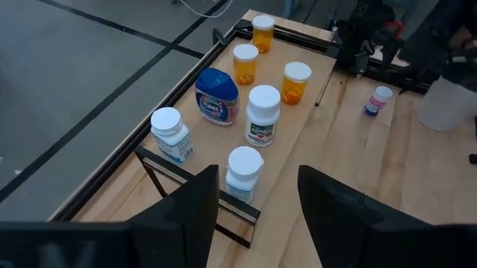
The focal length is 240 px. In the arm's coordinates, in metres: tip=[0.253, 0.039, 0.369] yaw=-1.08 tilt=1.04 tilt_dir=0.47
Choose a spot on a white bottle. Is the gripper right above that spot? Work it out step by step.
White bottle: pixel (171, 133)
Going straight down, the gripper lands: below the image
Error right in the image ≈ -0.095 m
Error up in the image ≈ 0.148 m
Image right, in the arm's axes = (cos(yaw), sin(yaw)) = (cos(-1.08), sin(-1.08)) = (0.471, -0.882)
Image up, in the arm's axes = (-sin(yaw), cos(yaw)) = (0.882, 0.471)
Move = error right * image right + error up * image up = -0.095 * (0.471, -0.882) + 0.148 * (0.882, 0.471) = (0.086, 0.153) m
New position = tip + move = (0.253, 0.039) + (0.086, 0.153) = (0.339, 0.192) m
Length of the move = sqrt(0.086^2 + 0.153^2) = 0.176 m
Lined up (within 0.02 m)? 0.176 >= 0.02, so no
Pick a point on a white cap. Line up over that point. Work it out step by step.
White cap: pixel (297, 69)
Going straight down, the gripper lands: below the image
Error right in the image ≈ 0.088 m
Error up in the image ≈ 0.288 m
Image right, in the arm's axes = (cos(yaw), sin(yaw)) = (cos(-1.08), sin(-1.08)) = (0.471, -0.882)
Image up, in the arm's axes = (-sin(yaw), cos(yaw)) = (0.882, 0.471)
Move = error right * image right + error up * image up = 0.088 * (0.471, -0.882) + 0.288 * (0.882, 0.471) = (0.295, 0.058) m
New position = tip + move = (0.253, 0.039) + (0.295, 0.058) = (0.548, 0.097) m
Length of the move = sqrt(0.295^2 + 0.058^2) = 0.301 m
Already lined up (within 0.02 m)? 0.301 >= 0.02, so no
